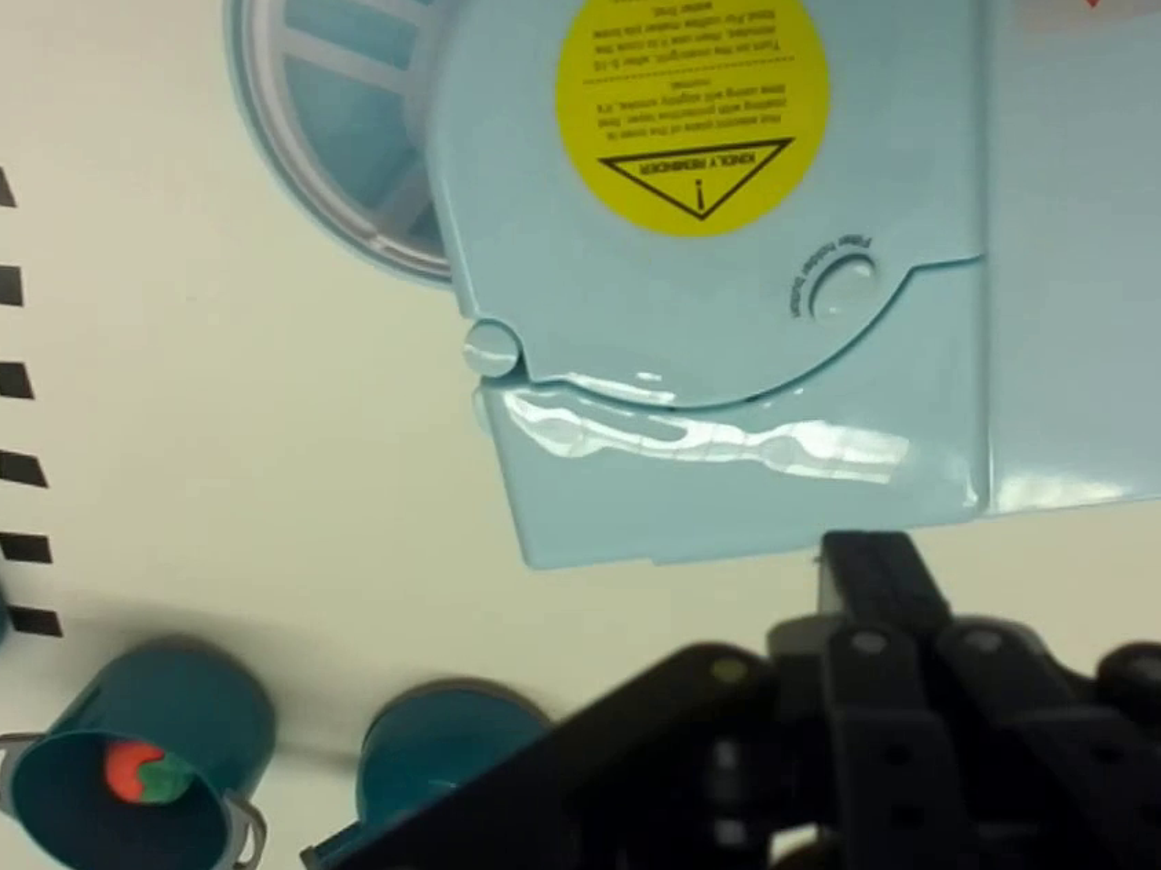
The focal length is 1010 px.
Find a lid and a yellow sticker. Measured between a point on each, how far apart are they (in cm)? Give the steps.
Lid: at (709, 194), depth ≈ 24.7 cm
Yellow sticker: at (692, 87), depth ≈ 23.6 cm
Difference across the image ≈ 2.3 cm
Depth difference = 24.7 − 23.6 = 1.1 cm
Total distance = √(difference across the image² + depth difference²) = √(2.3² + 1.1²) = 2.5 cm
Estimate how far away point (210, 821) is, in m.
0.563
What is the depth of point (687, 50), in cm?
23.2
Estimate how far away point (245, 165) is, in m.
0.454
